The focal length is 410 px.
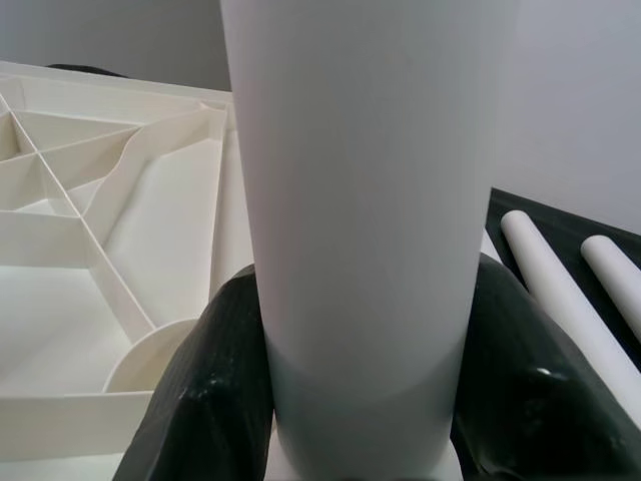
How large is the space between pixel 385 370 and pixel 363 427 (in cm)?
1.2

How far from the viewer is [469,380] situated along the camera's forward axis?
6.3 centimetres

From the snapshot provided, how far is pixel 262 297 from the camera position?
64mm

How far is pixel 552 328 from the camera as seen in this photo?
0.190 feet

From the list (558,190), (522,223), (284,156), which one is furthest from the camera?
(558,190)

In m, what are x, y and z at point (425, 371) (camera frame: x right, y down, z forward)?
(0.016, 0.020, 0.061)

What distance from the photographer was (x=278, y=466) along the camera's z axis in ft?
0.252

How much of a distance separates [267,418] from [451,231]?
42 mm

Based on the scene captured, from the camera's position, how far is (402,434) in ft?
0.213

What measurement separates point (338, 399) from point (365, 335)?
0.042 feet

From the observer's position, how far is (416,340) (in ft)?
0.190

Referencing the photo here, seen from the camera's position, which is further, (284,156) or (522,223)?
(522,223)

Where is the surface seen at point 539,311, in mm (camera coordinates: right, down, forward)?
(33, 11, 61)

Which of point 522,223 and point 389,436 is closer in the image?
point 389,436

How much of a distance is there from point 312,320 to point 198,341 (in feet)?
0.058

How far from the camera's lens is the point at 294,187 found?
54mm

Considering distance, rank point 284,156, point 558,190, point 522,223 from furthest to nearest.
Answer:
point 558,190
point 522,223
point 284,156

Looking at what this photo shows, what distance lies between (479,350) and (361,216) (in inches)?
1.11

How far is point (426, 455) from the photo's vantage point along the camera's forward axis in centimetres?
6.9

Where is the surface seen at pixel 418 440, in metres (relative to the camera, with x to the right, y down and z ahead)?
(0.016, 0.034, 0.067)

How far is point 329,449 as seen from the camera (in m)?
0.067
